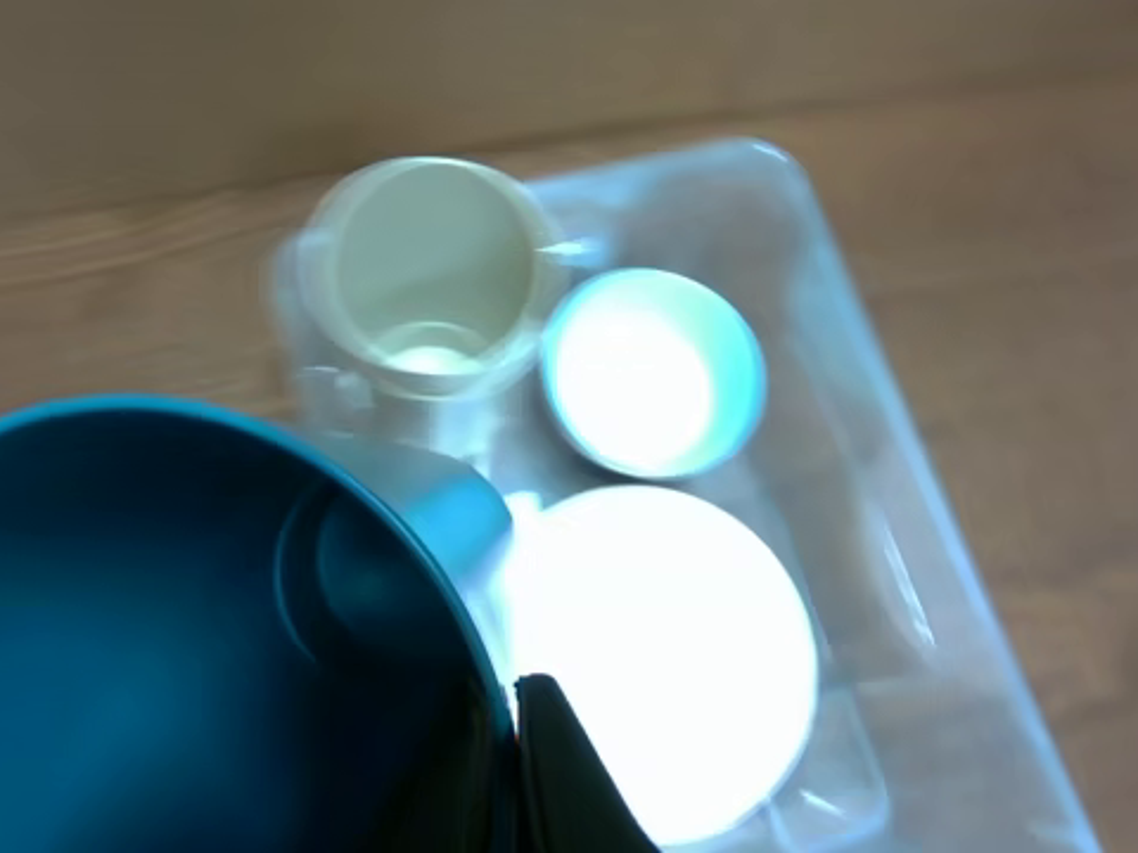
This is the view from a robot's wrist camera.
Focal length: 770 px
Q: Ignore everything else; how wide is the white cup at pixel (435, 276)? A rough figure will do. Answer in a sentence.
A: From the image, the width of the white cup at pixel (435, 276) is estimated at 0.09 metres.
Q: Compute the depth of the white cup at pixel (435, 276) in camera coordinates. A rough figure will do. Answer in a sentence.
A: The white cup at pixel (435, 276) is at a depth of 0.40 metres.
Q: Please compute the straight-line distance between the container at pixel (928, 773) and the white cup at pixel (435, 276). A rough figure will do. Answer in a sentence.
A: The container at pixel (928, 773) and the white cup at pixel (435, 276) sit about 0.38 metres from each other.
